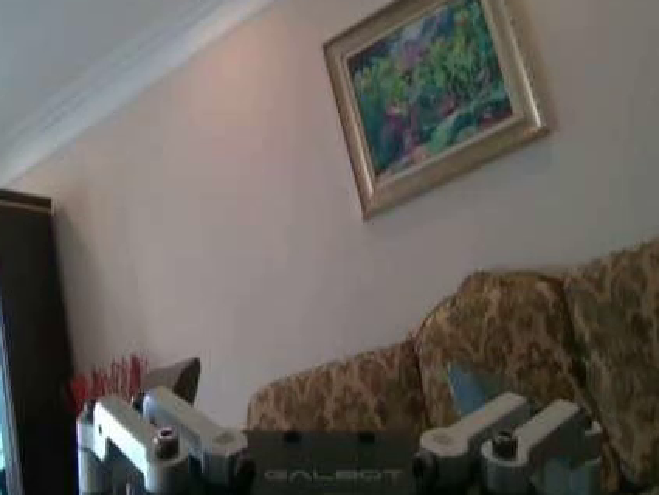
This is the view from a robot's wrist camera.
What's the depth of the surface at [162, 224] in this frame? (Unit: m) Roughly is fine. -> 2.6 metres.
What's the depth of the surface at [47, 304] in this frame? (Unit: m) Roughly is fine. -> 2.7 metres.
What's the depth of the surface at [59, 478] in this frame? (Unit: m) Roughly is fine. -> 2.6 metres.
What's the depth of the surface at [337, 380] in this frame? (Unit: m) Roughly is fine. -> 2.0 metres.
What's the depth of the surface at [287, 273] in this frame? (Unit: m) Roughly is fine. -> 2.4 metres.
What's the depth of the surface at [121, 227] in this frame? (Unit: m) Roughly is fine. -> 2.7 metres.
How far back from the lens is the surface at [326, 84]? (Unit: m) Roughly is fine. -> 2.4 metres.
